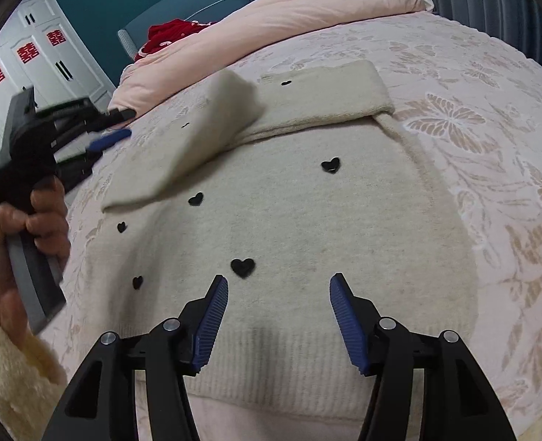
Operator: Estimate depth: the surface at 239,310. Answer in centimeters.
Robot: 16.8
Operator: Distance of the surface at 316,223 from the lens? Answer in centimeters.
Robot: 18.7
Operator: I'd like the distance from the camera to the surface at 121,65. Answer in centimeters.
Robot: 133.0
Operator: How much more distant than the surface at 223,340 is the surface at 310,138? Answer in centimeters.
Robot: 9.5
